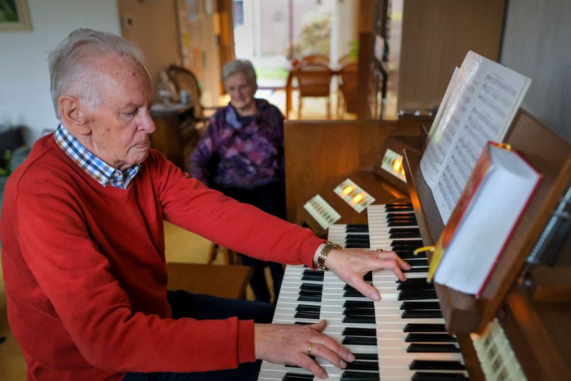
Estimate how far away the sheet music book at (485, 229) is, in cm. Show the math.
Edges: (517, 153), (449, 288)
True span ≈ 23.5 cm
Apparent span = √((517 - 449)² + (288 - 153)²) = 151 px
Focal length ≈ 440 px
Depth = focal length · true span / apparent span = 440 · 23.5 / 151 = 68.5 cm
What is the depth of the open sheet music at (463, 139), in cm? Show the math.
Edges: (519, 72), (443, 224)
True span ≈ 38.0 cm
Apparent span = √((519 - 443)² + (224 - 72)²) = 170 px
Depth = focal length · true span / apparent span = 440 · 38.0 / 170 = 98.4 cm
